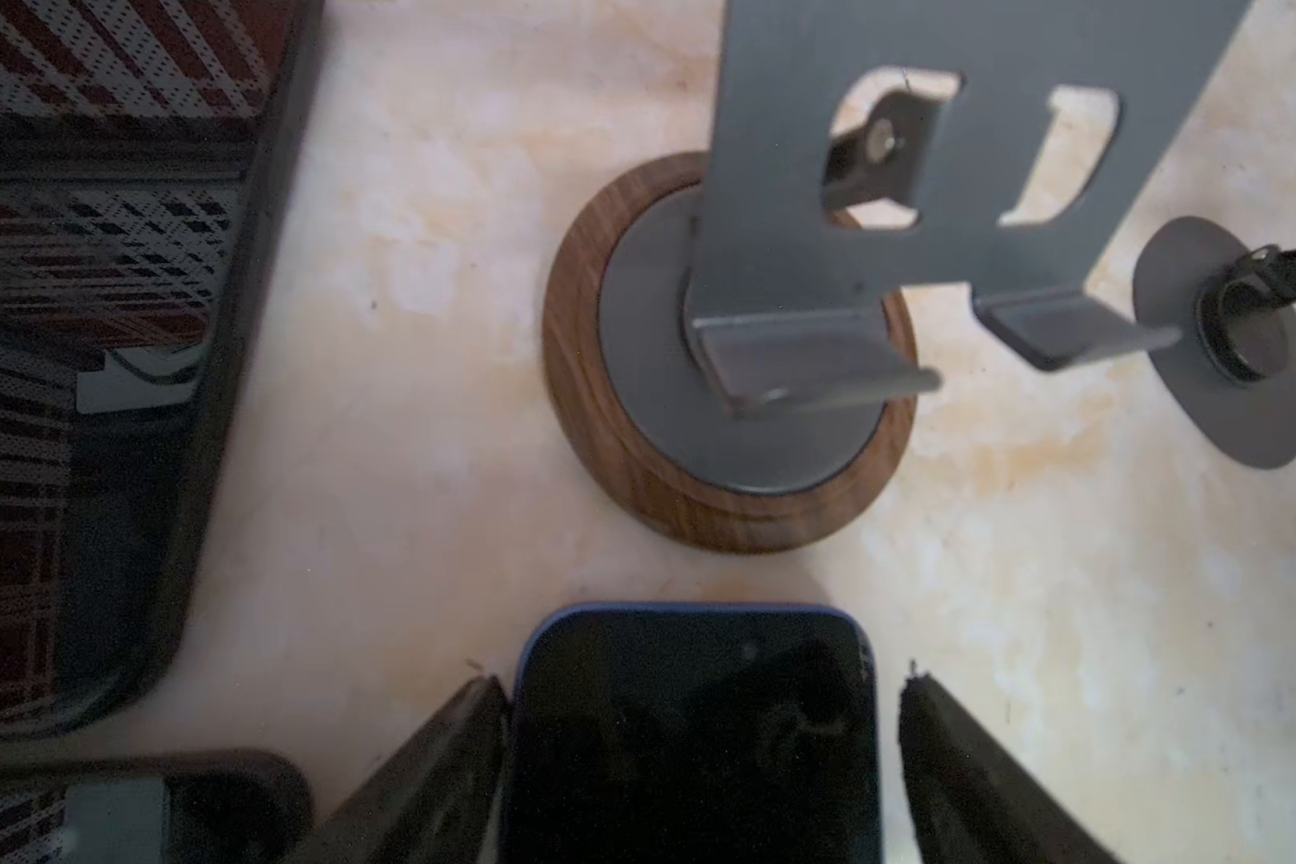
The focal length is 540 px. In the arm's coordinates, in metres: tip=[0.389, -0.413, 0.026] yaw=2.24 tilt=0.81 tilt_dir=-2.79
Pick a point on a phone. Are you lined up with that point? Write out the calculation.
Phone: pixel (697, 740)
Where the gripper would land if lowered straight down: (683, 706)
Error right in the picture: about 0.003 m
Error up in the picture: about -0.006 m
Picture right, in the arm's axes = (cos(yaw), sin(yaw)) = (cos(2.24), sin(2.24)) = (-0.620, 0.784)
Picture up, in the arm's axes = (-sin(yaw), cos(yaw)) = (-0.784, -0.620)
Move = error right * picture right + error up * picture up = 0.003 * (-0.620, 0.784) + (-0.006) * (-0.784, -0.620) = (0.003, 0.006) m
New position = tip + move = (0.389, -0.413) + (0.003, 0.006) = (0.392, -0.407) m
Distance to move = sqrt(0.003^2 + 0.006^2) = 0.007 m
Lined up (within 0.02 m)? 0.007 < 0.02, so yes
